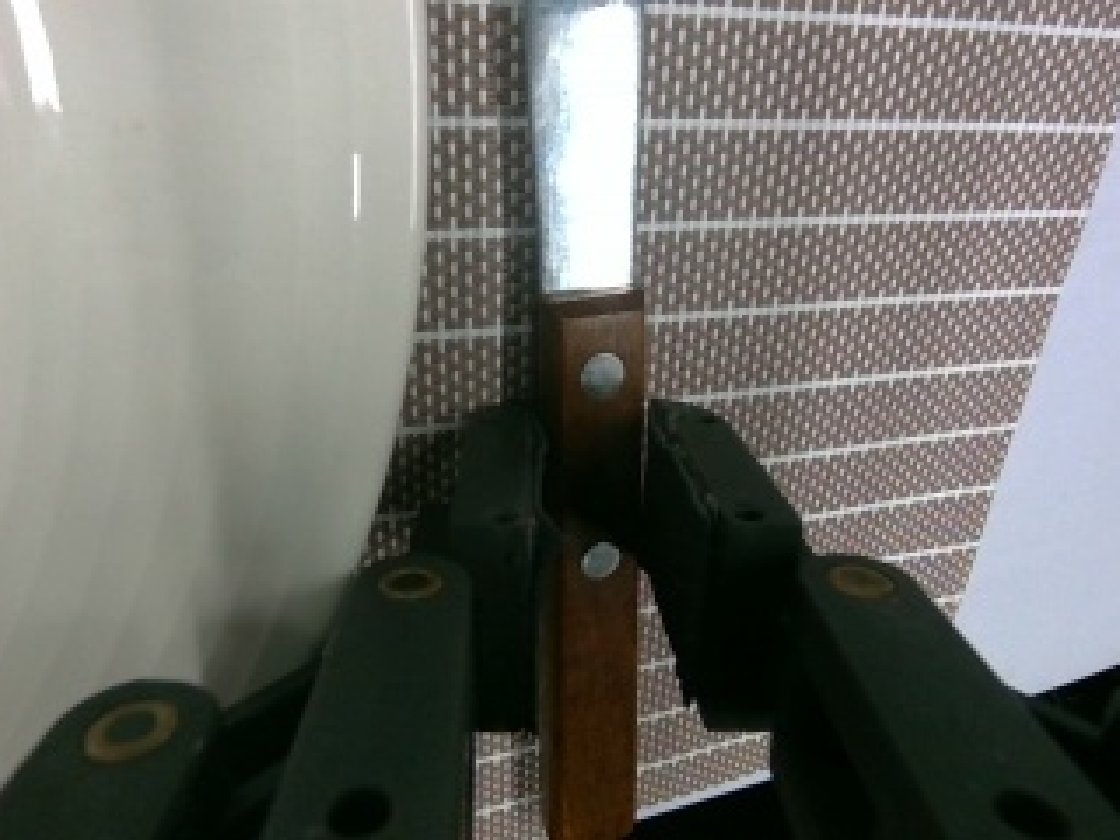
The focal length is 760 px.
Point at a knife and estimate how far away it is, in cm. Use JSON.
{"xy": [593, 481], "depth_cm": 8.4}
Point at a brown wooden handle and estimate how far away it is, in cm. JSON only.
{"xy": [589, 323], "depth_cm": 7.7}
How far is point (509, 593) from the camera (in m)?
0.071
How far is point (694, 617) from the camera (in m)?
0.076
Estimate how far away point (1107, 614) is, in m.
0.179
